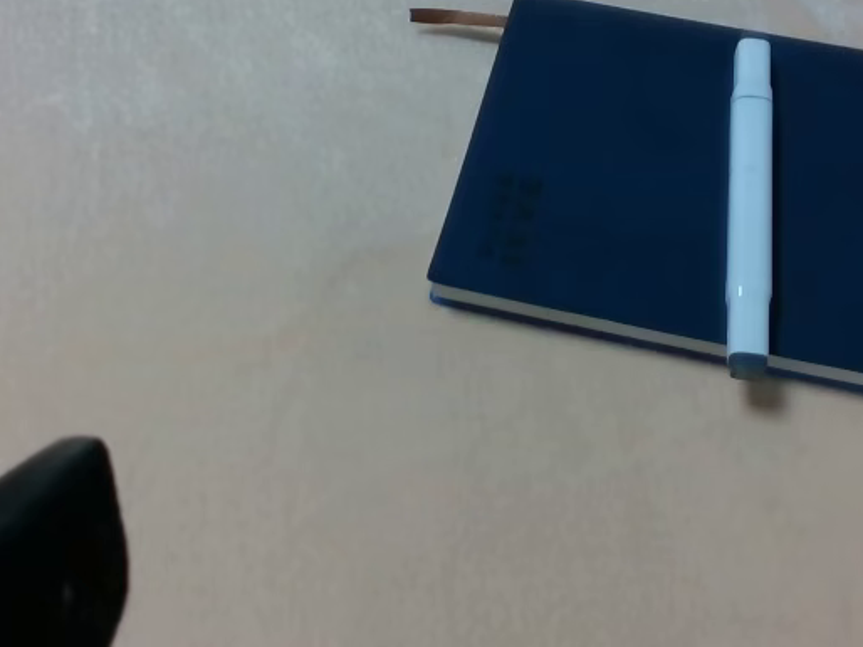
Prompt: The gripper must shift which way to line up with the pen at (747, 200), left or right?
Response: Right

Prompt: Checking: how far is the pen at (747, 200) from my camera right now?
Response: 37.5 cm

